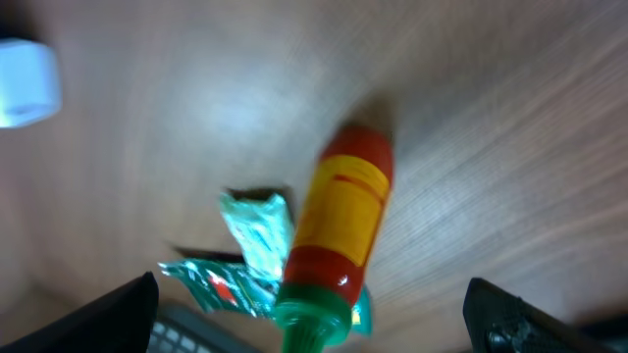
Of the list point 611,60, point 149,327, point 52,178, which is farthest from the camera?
point 52,178

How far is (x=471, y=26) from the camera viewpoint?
0.615 feet

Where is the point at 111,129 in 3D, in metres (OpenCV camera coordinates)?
(-0.216, -0.049, 0.341)

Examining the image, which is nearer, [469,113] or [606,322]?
[469,113]

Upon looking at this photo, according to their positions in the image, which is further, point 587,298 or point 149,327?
point 587,298

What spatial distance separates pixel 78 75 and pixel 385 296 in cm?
40.9

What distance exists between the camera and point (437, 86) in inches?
8.46

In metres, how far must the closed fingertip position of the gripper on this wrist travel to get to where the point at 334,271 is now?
0.075

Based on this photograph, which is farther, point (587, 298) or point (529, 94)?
point (587, 298)

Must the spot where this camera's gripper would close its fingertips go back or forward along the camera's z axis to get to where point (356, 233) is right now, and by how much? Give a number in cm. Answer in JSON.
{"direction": "forward", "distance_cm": 8.9}

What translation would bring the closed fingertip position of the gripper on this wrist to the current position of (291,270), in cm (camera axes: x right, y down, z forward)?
(-1.0, 1.7, 7.9)

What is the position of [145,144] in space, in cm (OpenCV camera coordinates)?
(-17.7, -3.3, 34.0)

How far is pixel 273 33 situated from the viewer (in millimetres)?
225

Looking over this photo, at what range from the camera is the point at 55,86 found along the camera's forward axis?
324 millimetres

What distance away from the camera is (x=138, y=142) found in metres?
0.342

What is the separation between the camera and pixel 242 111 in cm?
27.5

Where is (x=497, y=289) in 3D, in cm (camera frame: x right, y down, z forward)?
(4.8, 3.0, 8.1)

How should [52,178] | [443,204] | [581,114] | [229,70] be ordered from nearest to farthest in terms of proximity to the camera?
1. [581,114]
2. [229,70]
3. [443,204]
4. [52,178]

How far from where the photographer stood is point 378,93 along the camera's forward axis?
0.756ft

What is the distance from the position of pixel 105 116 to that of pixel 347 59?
0.871ft

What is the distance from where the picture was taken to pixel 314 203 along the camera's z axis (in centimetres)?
19.9

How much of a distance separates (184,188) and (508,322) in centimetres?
35.3

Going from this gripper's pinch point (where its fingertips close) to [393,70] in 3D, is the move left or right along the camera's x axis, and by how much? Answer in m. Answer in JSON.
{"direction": "right", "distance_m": 0.057}

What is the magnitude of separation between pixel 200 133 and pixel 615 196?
13.38 inches

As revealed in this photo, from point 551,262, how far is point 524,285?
0.043m

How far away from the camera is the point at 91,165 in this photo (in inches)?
15.58

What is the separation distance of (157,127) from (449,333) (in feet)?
1.396
